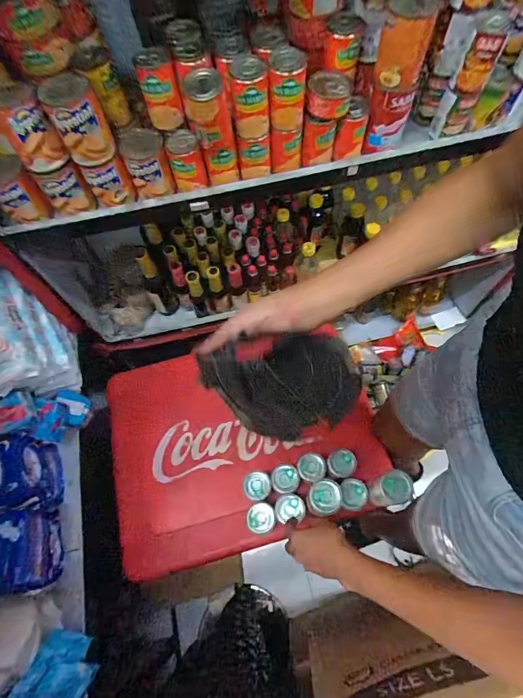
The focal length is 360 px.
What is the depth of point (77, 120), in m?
0.47
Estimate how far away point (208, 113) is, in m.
0.48
